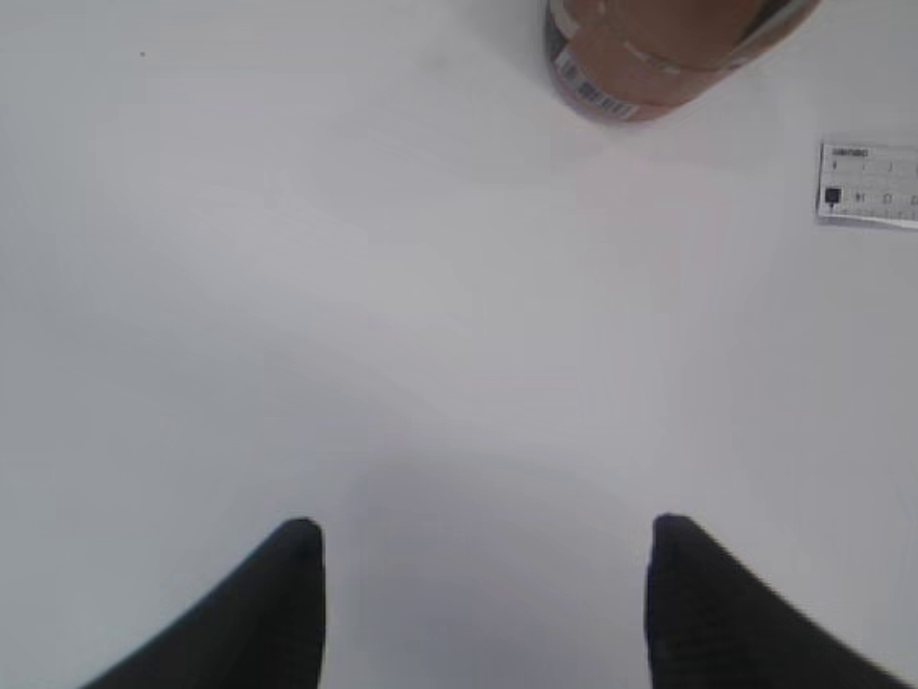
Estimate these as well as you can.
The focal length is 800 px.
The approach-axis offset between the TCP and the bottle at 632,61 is 12.7 cm.
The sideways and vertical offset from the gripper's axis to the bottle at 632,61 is 3.9 cm to the right and 7.1 cm up.
